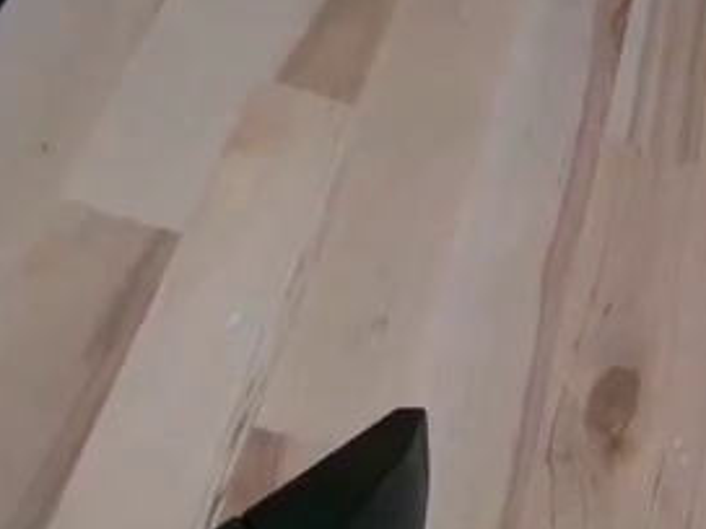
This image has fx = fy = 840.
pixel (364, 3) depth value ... 34.8 centimeters
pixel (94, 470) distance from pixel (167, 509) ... 2.5 centimeters
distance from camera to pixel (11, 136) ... 31.8 centimeters
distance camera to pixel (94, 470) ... 26.7 centimeters
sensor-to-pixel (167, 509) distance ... 26.2 centimeters
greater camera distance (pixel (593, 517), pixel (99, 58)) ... pixel (99, 58)
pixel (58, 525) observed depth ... 26.1 centimeters
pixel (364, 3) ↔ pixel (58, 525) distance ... 21.9 centimeters
